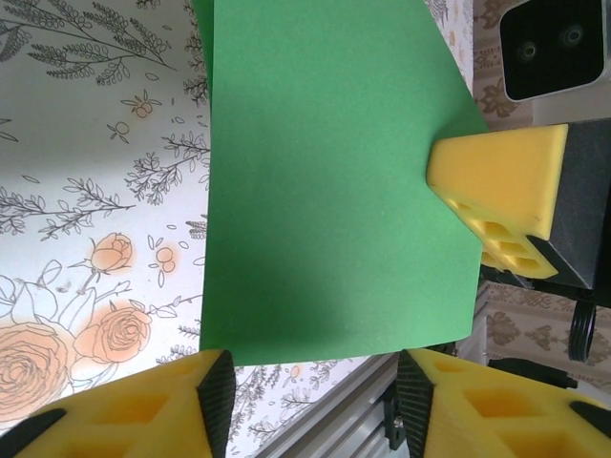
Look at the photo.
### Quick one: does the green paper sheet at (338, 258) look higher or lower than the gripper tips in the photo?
higher

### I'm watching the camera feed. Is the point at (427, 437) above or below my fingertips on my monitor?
below

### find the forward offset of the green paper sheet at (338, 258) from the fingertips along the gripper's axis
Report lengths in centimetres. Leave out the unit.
2.1

